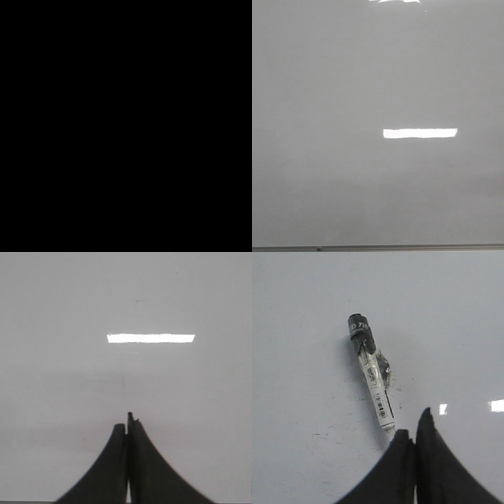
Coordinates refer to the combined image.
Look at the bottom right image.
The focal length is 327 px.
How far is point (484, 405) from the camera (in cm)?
33.2
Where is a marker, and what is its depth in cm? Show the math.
Location: (374, 382)
Opposite edges: (357, 313), (395, 426)
Apparent size = √((395 − 357)² + (426 − 313)²) = 119 px
Actual size ≈ 11.7 cm
Depth = focal length × actual size ÷ apparent size = 327 × 11.7 ÷ 119 = 32.2 cm
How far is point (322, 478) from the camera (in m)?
0.322
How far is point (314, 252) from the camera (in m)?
0.353
